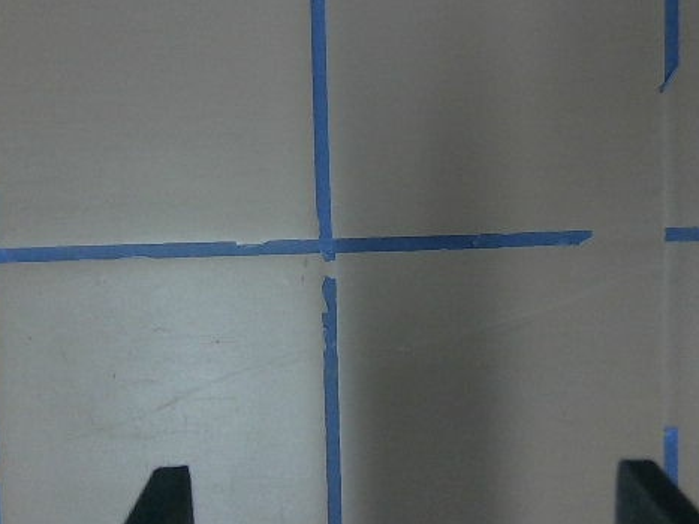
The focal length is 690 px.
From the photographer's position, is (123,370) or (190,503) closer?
(190,503)

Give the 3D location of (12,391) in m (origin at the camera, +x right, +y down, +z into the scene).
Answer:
(-0.237, 0.091, 0.492)

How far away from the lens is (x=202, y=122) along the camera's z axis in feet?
1.561

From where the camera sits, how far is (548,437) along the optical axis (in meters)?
0.501

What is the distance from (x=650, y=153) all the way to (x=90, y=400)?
1.409 feet

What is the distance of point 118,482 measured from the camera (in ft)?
1.637

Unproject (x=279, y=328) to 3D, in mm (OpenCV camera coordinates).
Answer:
(-49, 47, 491)

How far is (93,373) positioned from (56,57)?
0.724ft

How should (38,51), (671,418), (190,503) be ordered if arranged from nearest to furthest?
(190,503) < (38,51) < (671,418)

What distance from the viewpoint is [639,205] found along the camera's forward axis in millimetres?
487

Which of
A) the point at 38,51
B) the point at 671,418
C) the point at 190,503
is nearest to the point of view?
the point at 190,503

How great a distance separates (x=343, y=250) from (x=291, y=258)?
0.037 metres

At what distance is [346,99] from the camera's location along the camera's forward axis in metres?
0.476

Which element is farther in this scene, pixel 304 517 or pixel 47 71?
pixel 304 517

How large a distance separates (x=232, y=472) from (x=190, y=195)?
198mm

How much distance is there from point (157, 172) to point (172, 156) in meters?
0.015

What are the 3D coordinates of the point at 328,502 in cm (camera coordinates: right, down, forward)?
(-1.5, 17.1, 50.3)

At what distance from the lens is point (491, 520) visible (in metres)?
0.507

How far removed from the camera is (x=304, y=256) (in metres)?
0.486

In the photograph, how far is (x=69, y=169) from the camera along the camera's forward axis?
477mm

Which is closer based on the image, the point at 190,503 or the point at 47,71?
the point at 190,503

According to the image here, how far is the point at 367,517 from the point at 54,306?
26.6 centimetres

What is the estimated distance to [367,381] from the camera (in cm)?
49.5
